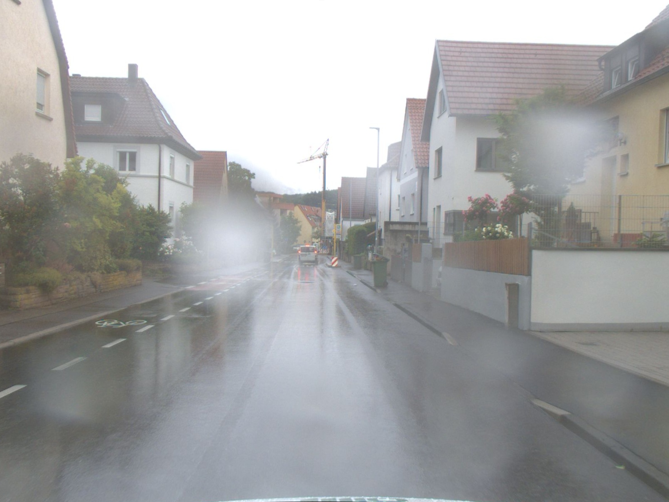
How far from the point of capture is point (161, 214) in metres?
36.9

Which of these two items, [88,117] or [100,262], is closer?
[100,262]

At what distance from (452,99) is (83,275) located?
16.8 meters

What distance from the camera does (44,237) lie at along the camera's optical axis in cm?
1631

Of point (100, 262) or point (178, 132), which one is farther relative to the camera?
point (178, 132)

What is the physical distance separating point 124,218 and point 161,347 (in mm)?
18518

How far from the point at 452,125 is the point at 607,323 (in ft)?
60.6

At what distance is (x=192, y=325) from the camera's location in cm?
4146

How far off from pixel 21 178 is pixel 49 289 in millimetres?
2788

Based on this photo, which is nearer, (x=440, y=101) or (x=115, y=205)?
(x=115, y=205)

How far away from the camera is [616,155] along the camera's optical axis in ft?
64.3

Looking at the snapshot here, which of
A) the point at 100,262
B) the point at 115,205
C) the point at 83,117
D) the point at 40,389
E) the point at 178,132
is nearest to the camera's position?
the point at 40,389

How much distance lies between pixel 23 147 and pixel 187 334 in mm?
26825

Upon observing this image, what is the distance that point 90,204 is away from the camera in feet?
63.3

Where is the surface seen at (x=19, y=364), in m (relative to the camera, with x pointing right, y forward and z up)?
(-7.47, 15.85, -2.56)

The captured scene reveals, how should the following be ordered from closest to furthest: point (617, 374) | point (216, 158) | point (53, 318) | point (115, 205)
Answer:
point (617, 374)
point (53, 318)
point (115, 205)
point (216, 158)

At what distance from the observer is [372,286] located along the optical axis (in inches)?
1084

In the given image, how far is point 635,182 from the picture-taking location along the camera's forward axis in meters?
18.2

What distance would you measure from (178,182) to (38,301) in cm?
2648

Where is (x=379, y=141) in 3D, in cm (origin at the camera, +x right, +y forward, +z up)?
(271, 4040, 625)

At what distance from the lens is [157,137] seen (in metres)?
37.6

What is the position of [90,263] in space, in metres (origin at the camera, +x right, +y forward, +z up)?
(-7.75, 21.23, -0.39)

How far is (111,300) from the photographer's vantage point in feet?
60.8
